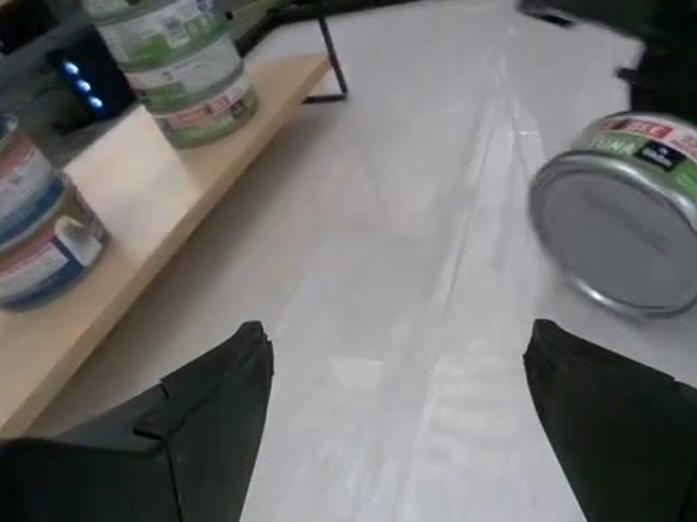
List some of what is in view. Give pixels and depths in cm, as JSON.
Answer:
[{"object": "loose green-label tin", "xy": [652, 213], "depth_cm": 17.3}]

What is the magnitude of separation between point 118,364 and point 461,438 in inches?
8.50

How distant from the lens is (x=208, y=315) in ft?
1.009

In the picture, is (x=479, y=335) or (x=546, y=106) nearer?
(x=479, y=335)

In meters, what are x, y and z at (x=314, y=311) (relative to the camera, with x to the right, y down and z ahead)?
(-0.021, 0.030, 0.285)

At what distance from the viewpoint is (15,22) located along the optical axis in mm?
3111

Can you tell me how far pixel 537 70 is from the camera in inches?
16.15

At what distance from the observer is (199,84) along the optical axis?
0.342 metres

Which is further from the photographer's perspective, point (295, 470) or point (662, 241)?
point (295, 470)

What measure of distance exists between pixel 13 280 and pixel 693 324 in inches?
13.95

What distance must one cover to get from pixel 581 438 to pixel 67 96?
3.883 metres

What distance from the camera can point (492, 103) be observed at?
0.392 m

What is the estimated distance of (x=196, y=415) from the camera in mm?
67

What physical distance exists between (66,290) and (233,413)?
10.05 inches

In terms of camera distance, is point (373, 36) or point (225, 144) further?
point (373, 36)

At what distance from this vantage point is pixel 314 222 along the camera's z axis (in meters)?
0.346

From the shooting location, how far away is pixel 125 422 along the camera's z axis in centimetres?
6.2

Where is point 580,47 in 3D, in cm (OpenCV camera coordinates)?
(20.8, -19.3, 41.8)
